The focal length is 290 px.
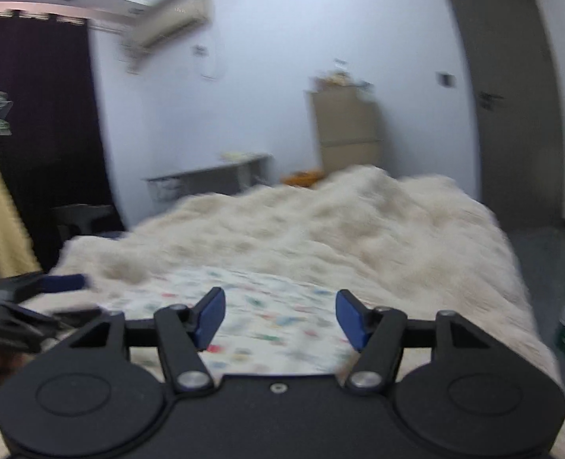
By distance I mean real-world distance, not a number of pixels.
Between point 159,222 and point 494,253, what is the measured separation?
1292 mm

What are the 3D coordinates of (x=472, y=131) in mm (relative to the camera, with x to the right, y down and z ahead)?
(1354, -693, 1695)

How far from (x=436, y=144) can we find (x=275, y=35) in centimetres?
149.3

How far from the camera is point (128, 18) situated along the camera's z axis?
2.218 metres

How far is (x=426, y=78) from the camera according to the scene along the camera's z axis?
170.2 cm

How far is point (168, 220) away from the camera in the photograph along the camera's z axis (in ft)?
4.358

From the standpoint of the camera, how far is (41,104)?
1.490 meters

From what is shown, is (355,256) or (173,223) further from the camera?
(173,223)

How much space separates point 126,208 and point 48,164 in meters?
0.922

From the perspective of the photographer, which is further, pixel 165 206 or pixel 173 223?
pixel 165 206

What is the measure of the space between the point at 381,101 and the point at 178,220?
1576mm

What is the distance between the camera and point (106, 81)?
221.8 cm

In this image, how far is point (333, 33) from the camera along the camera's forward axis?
5.978 ft

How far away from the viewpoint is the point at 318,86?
1.643m

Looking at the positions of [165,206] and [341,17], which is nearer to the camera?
[341,17]

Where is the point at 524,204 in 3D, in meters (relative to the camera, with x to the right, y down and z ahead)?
(1.828, -0.188, 1.654)

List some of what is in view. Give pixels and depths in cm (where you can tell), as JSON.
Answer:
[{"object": "small table", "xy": [206, 174]}, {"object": "whole bed", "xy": [388, 225], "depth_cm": 56.4}, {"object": "garment", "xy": [262, 284]}, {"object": "dark curtain", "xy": [33, 125]}]

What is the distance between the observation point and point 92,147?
6.575 feet
